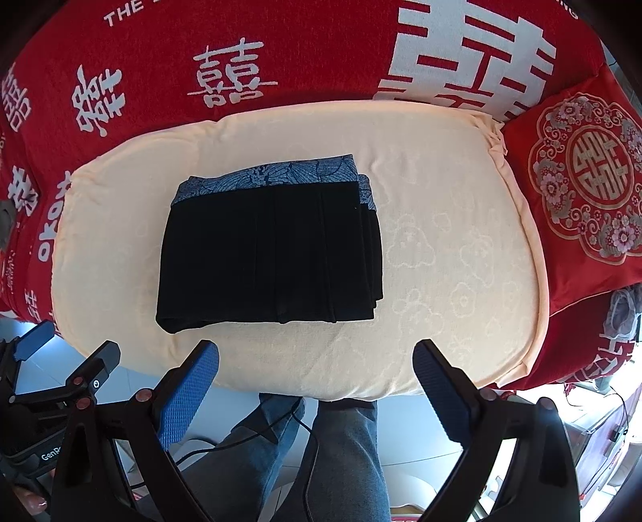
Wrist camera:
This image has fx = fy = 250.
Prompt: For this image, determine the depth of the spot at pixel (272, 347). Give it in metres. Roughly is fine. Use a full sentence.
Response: Looking through the camera, the spot at pixel (272, 347) is about 0.31 m away.

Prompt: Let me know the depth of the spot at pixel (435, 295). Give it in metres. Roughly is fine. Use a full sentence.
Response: From the viewpoint of this photo, the spot at pixel (435, 295) is 0.29 m away.

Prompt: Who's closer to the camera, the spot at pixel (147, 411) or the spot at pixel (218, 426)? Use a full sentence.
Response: Between the spot at pixel (147, 411) and the spot at pixel (218, 426), the one closer to the camera is the spot at pixel (147, 411).

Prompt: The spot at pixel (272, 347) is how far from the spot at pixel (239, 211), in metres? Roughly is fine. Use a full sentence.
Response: The spot at pixel (239, 211) and the spot at pixel (272, 347) sit about 0.17 m from each other.

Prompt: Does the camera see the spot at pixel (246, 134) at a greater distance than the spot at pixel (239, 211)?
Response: Yep

